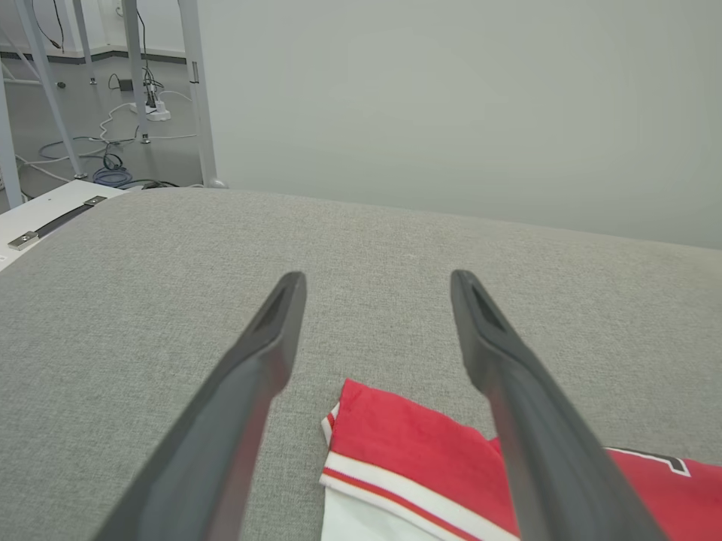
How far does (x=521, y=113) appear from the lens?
0.590 meters

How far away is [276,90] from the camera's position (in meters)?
0.606

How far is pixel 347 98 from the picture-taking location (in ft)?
1.980

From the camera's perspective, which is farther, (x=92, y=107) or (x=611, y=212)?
(x=92, y=107)

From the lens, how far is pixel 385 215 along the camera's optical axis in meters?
0.444

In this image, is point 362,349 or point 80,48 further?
point 80,48

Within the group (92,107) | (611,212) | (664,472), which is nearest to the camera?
(664,472)

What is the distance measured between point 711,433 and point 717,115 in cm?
58.7

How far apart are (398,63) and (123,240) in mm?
465

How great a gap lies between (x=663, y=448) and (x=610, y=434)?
0.035 m

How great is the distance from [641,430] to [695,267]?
12.02 inches

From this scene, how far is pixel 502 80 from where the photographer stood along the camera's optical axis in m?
0.562

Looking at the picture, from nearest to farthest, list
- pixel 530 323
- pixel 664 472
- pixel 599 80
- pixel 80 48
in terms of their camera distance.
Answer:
pixel 664 472 → pixel 530 323 → pixel 599 80 → pixel 80 48

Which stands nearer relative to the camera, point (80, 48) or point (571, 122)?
point (571, 122)

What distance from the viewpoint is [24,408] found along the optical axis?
8.43 inches

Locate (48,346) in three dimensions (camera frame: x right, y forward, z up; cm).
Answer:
(-21.8, 25.0, -5.3)

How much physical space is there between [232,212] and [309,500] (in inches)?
12.34

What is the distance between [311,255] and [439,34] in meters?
0.419

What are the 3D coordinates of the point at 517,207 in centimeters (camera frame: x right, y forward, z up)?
(29.8, 69.3, 12.2)

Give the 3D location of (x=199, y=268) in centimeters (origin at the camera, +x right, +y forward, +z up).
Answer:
(-14.4, 32.6, 0.2)

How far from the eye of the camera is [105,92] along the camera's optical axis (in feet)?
6.323

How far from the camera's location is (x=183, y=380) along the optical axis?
0.238 m

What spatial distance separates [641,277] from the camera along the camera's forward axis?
38.5 cm
